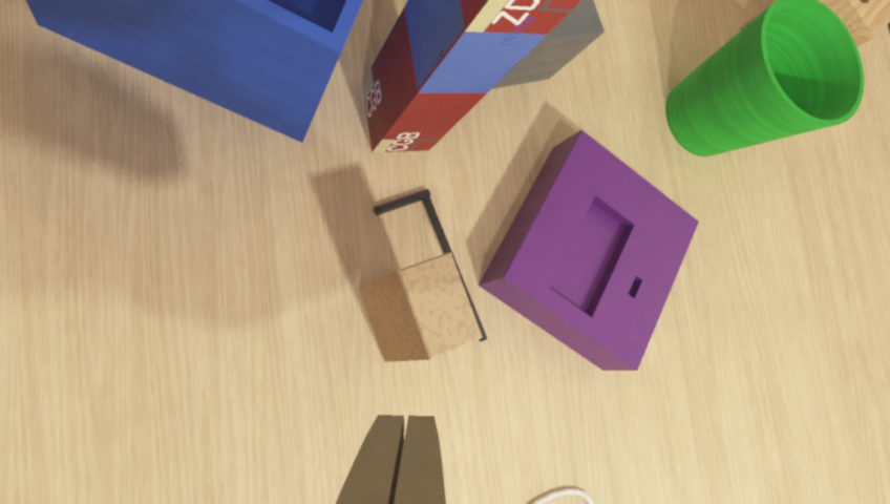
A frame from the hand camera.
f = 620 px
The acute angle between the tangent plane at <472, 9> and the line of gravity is 0°.
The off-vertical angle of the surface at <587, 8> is 90°.
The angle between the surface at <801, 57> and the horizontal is 82°.
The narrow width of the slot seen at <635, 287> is 0.5 cm.
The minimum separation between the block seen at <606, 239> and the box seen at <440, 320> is 3.7 cm.
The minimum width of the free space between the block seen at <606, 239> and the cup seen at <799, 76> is 5.4 cm.
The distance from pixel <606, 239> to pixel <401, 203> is 11.0 cm.
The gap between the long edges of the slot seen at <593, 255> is 2.7 cm.
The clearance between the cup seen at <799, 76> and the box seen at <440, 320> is 19.0 cm.
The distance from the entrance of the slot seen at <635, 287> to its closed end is 0.6 cm.
